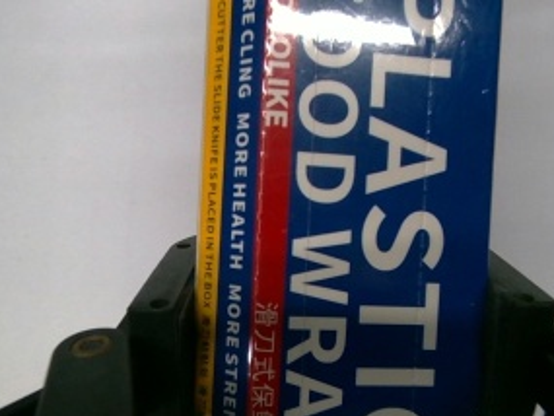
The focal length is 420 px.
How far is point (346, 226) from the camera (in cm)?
6.3
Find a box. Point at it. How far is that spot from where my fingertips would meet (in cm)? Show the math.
Where the fingertips would meet: at (320, 257), depth ≈ 11.2 cm
Box: at (352, 86), depth ≈ 6.3 cm
Forward = object depth - fingertip depth = 6.3 - 11.2 = -4.9 cm
Right of the fingertips ≈ 0.1 cm
Down from the fingertips ≈ -2.8 cm
Total distance = √(forward² + right² + down²) = √((-4.9)² + 0.1² + (-2.8)²) = 5.6 cm
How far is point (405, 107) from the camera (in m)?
0.063
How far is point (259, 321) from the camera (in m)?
0.064
